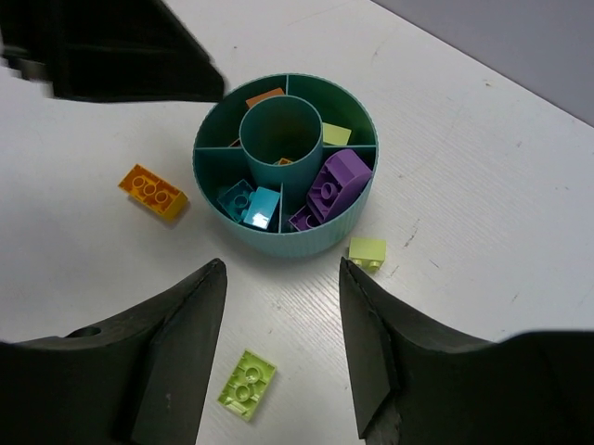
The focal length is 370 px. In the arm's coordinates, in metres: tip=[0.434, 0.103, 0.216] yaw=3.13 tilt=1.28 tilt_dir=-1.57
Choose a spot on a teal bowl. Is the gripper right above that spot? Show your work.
Teal bowl: at (224, 162)
Going straight down, the gripper lands at: (301, 329)
Error right in the image ≈ -0.064 m
Error up in the image ≈ 0.129 m
Image right, in the arm's axes = (cos(yaw), sin(yaw)) = (cos(3.13), sin(3.13)) = (-1.000, 0.012)
Image up, in the arm's axes = (-sin(yaw), cos(yaw)) = (-0.012, -1.000)
Move = error right · image right + error up · image up = -0.064 · (-1.000, 0.012) + 0.129 · (-0.012, -1.000) = (0.062, -0.130) m
New position = tip + move = (0.434, 0.103) + (0.062, -0.130) = (0.496, -0.027) m
Distance to move = √(0.062² + (-0.130)²) = 0.144 m
Lined up (within 0.02 m)? 0.144 ≥ 0.02, so no
